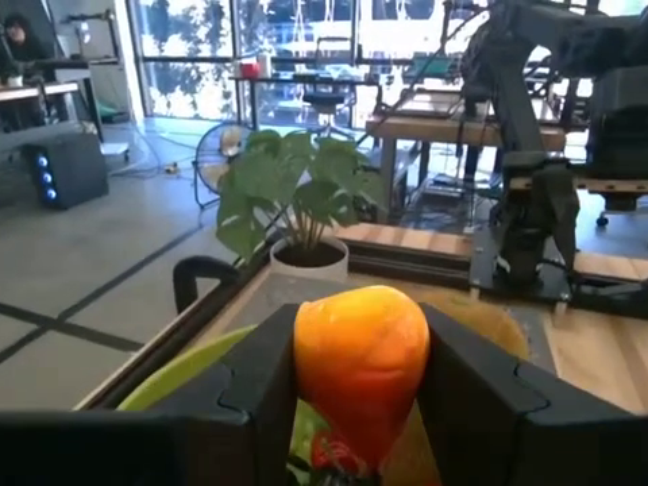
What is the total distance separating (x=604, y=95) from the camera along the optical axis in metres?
0.336

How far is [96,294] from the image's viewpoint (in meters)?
2.199

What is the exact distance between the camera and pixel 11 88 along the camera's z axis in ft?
9.727

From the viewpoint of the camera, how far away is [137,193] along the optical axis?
3613 mm

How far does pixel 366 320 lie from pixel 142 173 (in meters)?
4.391

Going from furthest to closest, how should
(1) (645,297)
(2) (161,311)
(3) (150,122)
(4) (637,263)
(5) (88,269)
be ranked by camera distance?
(3) (150,122), (5) (88,269), (2) (161,311), (4) (637,263), (1) (645,297)

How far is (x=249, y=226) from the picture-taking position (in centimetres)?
44.5

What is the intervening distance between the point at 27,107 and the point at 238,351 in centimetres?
397.8

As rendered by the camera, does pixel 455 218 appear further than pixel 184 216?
No

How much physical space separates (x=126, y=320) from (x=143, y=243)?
861 millimetres

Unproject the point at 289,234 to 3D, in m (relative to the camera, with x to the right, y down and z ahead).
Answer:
(-0.041, -0.010, 0.519)

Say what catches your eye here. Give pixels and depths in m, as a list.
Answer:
- orange fruit [361, 354]: 0.082 m

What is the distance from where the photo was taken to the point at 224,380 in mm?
66

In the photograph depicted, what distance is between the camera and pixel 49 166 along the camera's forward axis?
301.3 cm

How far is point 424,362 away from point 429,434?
0.016 metres

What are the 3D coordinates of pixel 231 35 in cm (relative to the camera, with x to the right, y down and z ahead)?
(-91.6, -204.9, 431.5)

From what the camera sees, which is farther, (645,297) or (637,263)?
(637,263)

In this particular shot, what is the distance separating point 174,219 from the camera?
3.089 m
